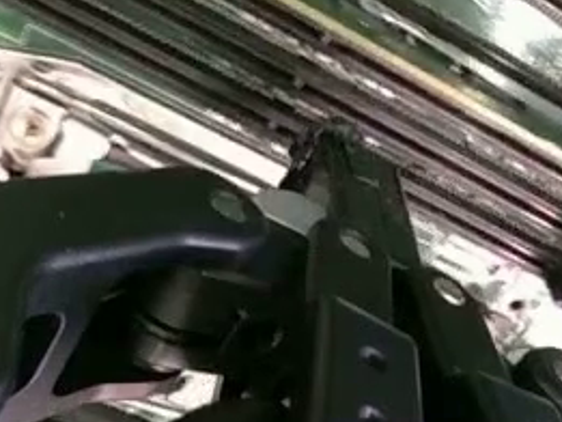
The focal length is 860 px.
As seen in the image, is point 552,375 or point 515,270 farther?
point 515,270

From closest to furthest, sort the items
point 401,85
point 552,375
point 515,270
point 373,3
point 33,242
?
point 33,242 < point 552,375 < point 373,3 < point 401,85 < point 515,270

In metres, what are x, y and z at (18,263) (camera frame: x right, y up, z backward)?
(-0.027, -0.005, -0.087)

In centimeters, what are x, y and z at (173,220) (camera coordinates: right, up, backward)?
(-1.3, -0.1, -10.7)

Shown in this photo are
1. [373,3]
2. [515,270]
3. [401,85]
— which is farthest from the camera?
[515,270]

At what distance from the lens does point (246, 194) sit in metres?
0.121

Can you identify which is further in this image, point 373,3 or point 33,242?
point 373,3

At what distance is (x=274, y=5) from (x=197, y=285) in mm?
70

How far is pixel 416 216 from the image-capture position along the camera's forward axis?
0.606 ft

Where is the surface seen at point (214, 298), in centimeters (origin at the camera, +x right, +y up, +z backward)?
(-0.9, -1.1, -11.1)

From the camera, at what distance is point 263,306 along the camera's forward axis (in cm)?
11.4

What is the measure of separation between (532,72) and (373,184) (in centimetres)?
4.5

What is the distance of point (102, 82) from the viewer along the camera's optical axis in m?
0.170

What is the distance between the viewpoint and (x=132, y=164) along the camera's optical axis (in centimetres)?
17.7

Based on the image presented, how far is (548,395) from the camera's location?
0.113 meters

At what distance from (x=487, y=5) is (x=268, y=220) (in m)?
0.070

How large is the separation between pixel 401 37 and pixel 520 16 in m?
0.033

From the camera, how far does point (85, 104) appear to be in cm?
17.0

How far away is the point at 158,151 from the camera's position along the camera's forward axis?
6.88 inches

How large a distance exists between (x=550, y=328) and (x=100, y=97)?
0.382 feet

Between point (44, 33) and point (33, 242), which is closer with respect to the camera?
point (33, 242)

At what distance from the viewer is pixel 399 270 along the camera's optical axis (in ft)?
0.427

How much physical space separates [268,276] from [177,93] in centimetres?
6.8
